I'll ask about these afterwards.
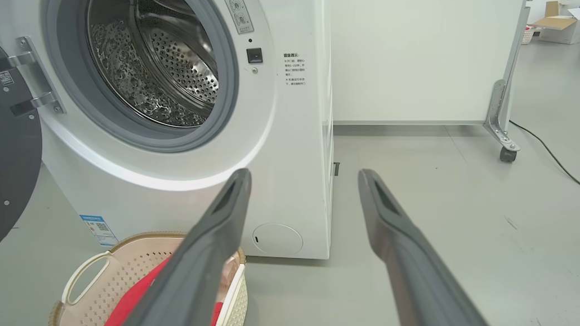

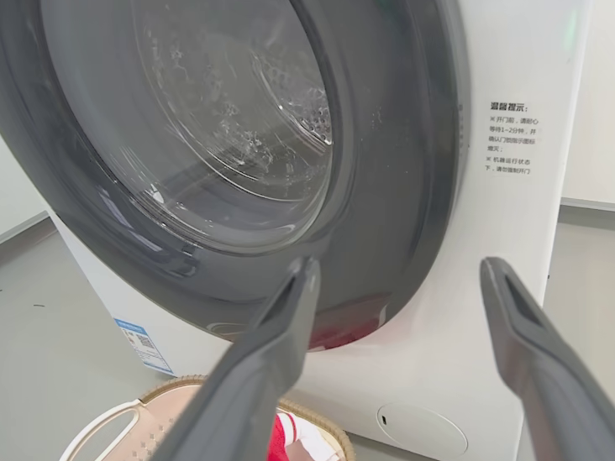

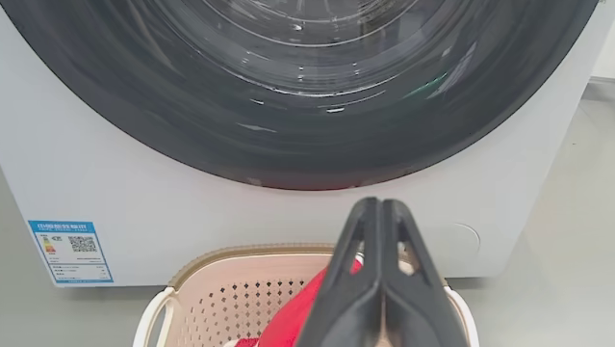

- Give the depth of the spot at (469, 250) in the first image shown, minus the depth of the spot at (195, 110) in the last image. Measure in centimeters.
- 16.5cm
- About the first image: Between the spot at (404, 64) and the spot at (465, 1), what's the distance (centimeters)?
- 22.8cm
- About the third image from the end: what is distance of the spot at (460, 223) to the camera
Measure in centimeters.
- 65.1cm
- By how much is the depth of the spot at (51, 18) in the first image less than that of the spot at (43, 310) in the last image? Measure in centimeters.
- 11.5cm
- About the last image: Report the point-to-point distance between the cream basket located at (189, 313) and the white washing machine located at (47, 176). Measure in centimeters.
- 20.5cm
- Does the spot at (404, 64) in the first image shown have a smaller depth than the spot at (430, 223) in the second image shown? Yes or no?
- no
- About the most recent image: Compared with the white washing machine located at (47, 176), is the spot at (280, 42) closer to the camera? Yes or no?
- yes
